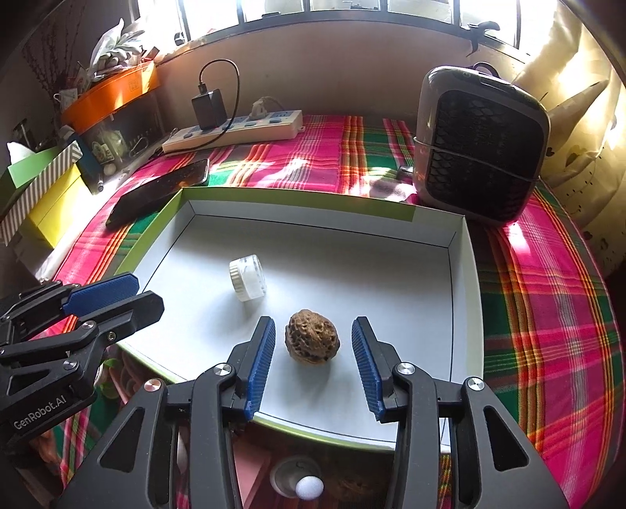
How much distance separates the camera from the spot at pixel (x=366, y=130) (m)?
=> 0.328 m
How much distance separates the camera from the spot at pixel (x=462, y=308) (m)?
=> 0.126 m
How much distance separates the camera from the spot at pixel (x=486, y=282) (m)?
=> 0.150 m
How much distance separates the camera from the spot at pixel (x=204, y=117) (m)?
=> 0.321 m
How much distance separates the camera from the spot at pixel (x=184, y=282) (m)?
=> 0.172 m
